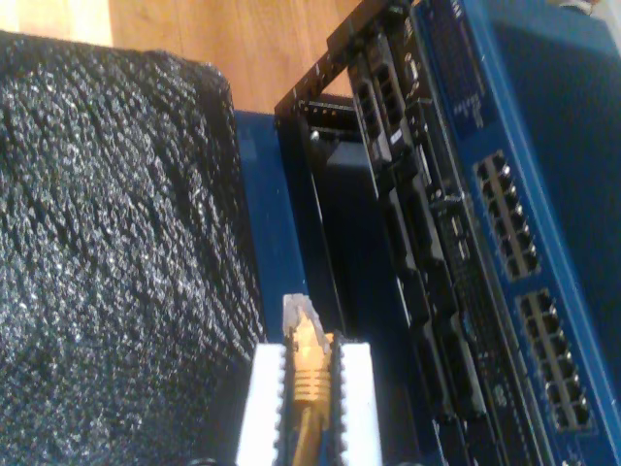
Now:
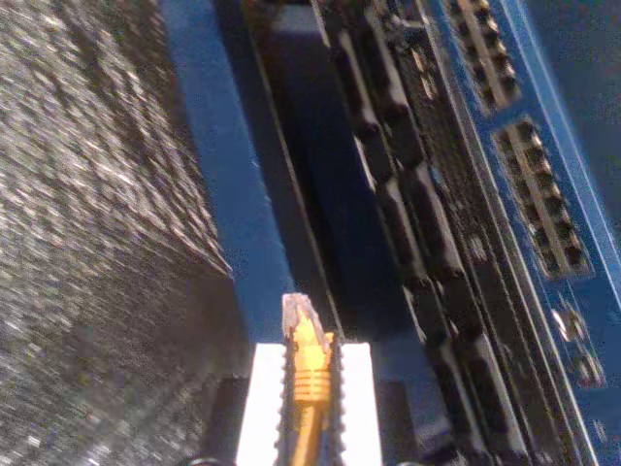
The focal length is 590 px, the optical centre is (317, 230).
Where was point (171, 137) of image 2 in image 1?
[238, 259]
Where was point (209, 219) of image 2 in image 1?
[262, 333]
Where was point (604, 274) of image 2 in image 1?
[606, 433]
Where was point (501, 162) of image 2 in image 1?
[523, 323]
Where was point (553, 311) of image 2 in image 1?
[563, 463]
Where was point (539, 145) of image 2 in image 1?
[556, 315]
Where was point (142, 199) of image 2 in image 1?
[209, 313]
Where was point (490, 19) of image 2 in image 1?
[519, 205]
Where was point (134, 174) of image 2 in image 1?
[205, 290]
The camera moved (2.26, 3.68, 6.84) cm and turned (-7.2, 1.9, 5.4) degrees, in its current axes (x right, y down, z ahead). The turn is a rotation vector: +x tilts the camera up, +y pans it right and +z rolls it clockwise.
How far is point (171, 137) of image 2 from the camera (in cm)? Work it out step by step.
In image 1: (238, 259)
Lens distortion: small
Corrected for the turn = (238, 259) rotated by (7.2, -1.9, -5.4) degrees = (218, 193)
Disparity in y = 193 - 137 = 56 px
Pixels from centre = 193 - 230 = -37 px
Depth = (focal length * move down - pixels from centre * move ahead) / disparity = (590 * 3.68 - (-37) * 6.84) / 56 = (2171.2 - (-253.08)) / 56 = 2424.28 / 56 = 43.3 cm
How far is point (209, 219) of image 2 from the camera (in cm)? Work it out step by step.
In image 1: (262, 333)
Lens distortion: small
Corrected for the turn = (262, 333) rotated by (7.2, -1.9, -5.4) degrees = (250, 264)
Disparity in y = 264 - 219 = 45 px
Pixels from centre = 264 - 230 = 34 px
Depth = (focal length * move down - pixels from centre * move ahead) / disparity = (590 * 3.68 - 34 * 6.84) / 45 = (2171.2 - 232.56) / 45 = 1938.64 / 45 = 43.1 cm
